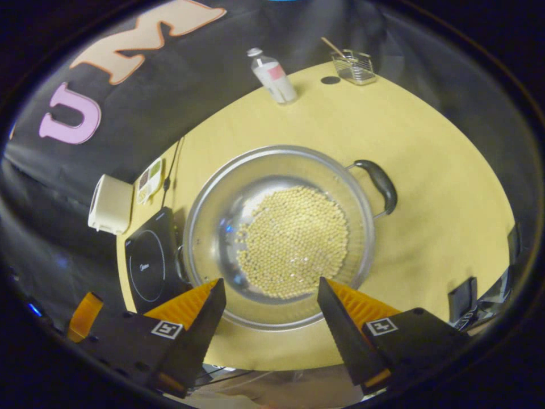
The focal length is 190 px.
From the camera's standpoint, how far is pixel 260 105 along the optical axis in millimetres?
430

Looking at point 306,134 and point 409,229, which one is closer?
point 409,229

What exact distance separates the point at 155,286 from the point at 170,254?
0.106 meters

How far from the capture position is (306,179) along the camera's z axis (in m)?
0.267

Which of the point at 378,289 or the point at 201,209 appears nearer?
the point at 378,289

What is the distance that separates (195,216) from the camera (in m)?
0.278

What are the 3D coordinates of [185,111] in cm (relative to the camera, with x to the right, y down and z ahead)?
(-27.0, -33.6, 45.5)

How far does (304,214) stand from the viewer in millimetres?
275

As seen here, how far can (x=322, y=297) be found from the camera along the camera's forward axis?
0.434ft

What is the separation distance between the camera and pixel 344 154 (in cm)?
28.6

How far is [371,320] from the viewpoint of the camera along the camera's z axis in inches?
2.82

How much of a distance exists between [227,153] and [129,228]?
1.720ft

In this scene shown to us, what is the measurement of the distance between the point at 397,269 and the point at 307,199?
0.184 meters

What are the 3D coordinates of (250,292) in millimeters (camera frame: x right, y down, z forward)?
(-36, 160, 260)

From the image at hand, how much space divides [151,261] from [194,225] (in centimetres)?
19.5

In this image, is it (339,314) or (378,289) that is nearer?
(339,314)

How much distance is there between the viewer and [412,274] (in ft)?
0.597

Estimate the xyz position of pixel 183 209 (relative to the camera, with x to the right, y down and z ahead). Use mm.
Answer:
(-223, 14, 416)

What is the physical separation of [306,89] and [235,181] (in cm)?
35.0

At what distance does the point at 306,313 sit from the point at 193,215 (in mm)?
243

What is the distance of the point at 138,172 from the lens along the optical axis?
593mm

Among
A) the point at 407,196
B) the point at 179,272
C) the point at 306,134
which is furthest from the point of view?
the point at 306,134

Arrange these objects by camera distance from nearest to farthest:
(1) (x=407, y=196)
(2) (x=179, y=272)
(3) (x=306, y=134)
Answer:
(1) (x=407, y=196)
(2) (x=179, y=272)
(3) (x=306, y=134)
